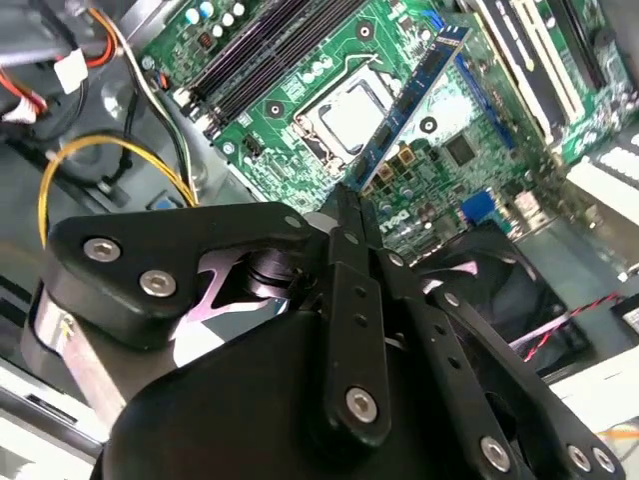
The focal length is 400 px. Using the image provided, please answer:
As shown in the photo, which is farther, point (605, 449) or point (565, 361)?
point (565, 361)

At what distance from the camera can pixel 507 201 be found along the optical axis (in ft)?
0.962

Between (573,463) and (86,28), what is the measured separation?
0.285m

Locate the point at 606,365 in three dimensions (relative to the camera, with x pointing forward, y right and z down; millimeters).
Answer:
(167, 123, 55)

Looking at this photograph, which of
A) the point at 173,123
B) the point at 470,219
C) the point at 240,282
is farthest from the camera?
the point at 470,219

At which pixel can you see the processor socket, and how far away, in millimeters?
[349, 114], 263 millimeters

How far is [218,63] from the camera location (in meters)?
0.246

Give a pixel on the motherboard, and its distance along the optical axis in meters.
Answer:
[301,60], 0.251 meters

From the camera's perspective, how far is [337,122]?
265 mm

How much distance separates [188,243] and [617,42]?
0.296 m

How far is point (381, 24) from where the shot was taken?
242 mm

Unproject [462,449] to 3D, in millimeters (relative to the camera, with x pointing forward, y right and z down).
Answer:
(64, 24, 35)

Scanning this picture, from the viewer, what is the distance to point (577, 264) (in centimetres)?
22.2

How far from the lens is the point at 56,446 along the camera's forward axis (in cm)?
19.0

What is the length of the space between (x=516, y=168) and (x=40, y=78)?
12.81 inches

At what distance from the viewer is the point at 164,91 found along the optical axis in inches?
10.13

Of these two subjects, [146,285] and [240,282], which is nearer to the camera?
[146,285]

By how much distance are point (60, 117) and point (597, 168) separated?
373 mm

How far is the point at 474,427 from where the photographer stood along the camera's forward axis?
0.068 m
